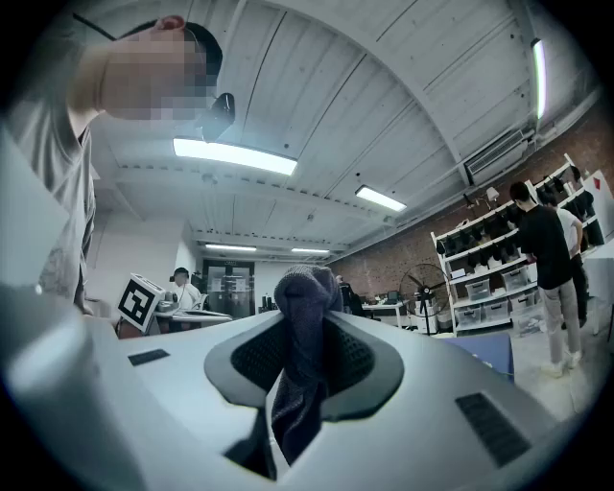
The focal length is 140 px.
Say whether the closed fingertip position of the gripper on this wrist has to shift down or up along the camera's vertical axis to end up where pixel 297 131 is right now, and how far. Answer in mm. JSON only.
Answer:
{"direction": "up", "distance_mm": 1295}

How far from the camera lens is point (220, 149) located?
108.0 cm

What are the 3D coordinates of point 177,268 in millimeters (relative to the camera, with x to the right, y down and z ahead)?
(-2536, 511, 2225)

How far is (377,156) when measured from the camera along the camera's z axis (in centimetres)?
179.8

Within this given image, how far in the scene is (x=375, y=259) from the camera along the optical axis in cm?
424.2

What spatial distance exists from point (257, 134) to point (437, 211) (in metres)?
3.826

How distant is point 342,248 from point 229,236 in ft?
11.918

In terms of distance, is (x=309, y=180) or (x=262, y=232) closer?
(x=309, y=180)

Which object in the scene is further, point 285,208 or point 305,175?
point 285,208

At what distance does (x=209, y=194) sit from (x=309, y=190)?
5.687 feet

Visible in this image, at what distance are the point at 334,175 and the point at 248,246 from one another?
8.376 feet

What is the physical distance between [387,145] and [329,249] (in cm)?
351.7

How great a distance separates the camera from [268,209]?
281.4 cm

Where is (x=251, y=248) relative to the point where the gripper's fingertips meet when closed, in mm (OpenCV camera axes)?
(-1399, 127, 3364)

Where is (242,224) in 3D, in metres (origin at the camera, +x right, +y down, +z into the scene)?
(-1.555, -0.393, 3.232)

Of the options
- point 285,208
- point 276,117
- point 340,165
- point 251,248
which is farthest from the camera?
point 251,248

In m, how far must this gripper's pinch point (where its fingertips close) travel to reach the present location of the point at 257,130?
1.856

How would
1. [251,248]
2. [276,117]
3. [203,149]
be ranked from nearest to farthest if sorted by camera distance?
1. [203,149]
2. [276,117]
3. [251,248]

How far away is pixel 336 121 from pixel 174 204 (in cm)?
310.8

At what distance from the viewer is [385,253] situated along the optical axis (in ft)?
13.005

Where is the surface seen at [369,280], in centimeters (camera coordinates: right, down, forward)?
(194.0, 123.5, 433.5)

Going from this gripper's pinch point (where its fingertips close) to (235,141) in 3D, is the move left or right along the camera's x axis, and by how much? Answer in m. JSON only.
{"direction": "left", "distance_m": 0.841}

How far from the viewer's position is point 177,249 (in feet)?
7.415

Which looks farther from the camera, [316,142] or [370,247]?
[370,247]

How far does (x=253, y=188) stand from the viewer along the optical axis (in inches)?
79.65

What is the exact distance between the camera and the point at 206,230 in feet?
10.641

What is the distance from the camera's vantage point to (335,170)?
2.020 metres
